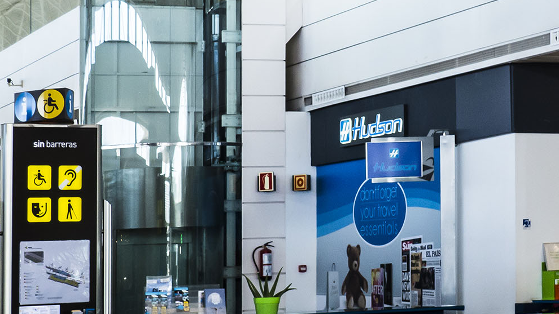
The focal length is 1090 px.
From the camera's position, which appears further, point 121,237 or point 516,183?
point 121,237

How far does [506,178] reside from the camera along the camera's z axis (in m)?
10.0

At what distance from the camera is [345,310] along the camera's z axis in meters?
11.5

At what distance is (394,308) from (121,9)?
4680mm

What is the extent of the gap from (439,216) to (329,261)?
2.35 metres

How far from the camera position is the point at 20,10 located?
1710 cm

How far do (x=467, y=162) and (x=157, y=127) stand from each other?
3.79 m

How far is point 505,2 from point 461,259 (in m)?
2.59

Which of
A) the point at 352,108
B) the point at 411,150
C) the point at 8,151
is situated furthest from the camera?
the point at 352,108

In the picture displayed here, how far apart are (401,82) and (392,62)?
25 centimetres

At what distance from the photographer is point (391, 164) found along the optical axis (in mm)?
10699

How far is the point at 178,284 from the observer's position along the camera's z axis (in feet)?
40.6

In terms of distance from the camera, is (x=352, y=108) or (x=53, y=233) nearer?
(x=53, y=233)

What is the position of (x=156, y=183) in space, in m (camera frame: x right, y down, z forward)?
(-1.41, 0.30, 12.50)

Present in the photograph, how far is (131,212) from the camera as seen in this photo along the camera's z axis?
1240 cm

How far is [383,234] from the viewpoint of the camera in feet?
40.0

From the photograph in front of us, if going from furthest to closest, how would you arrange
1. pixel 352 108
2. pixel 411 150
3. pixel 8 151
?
pixel 352 108
pixel 411 150
pixel 8 151

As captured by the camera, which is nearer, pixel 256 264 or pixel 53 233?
pixel 53 233

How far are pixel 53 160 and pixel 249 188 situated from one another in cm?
473

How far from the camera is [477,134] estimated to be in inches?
411

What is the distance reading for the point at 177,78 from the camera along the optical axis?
12.7 m

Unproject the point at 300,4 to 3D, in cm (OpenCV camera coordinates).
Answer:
(25, -189, 1344)

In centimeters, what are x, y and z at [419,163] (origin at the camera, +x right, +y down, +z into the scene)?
(138, 7, 1067)
